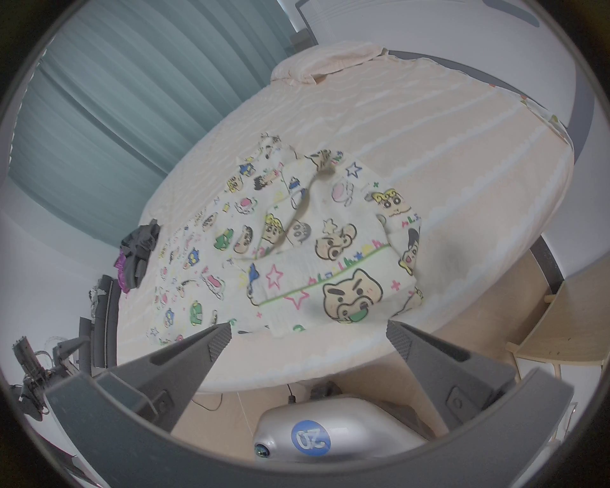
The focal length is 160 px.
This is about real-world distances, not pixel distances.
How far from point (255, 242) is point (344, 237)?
143 millimetres

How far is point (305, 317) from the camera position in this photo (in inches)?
5.76

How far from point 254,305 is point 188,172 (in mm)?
841

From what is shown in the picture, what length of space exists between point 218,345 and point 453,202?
0.257m

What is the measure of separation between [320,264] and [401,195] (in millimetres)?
133

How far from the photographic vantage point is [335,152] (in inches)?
8.91

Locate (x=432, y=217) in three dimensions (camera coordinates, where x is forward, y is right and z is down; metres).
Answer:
(0.157, 0.145, -0.030)

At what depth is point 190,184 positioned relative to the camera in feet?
1.875

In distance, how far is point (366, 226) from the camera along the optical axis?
163 millimetres

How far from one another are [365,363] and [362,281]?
9.6cm

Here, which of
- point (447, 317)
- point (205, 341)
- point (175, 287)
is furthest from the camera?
point (175, 287)

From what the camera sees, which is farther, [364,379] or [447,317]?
[364,379]

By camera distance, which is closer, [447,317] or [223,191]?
[447,317]

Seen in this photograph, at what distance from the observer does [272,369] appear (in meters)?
0.175

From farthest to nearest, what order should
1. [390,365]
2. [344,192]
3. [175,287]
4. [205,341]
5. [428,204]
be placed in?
[390,365] > [175,287] > [344,192] > [428,204] > [205,341]

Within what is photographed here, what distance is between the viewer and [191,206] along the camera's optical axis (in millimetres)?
467

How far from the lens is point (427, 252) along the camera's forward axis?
0.149 meters

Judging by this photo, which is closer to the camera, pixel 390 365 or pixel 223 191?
pixel 223 191

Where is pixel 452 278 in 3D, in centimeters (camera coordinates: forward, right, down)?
(13.1, 15.0, 3.4)

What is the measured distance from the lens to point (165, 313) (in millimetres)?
298

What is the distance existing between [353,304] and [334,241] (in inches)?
2.59

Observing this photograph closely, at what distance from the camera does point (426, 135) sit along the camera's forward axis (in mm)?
198

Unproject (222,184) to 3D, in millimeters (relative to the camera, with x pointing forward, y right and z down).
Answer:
(412, -229, -167)
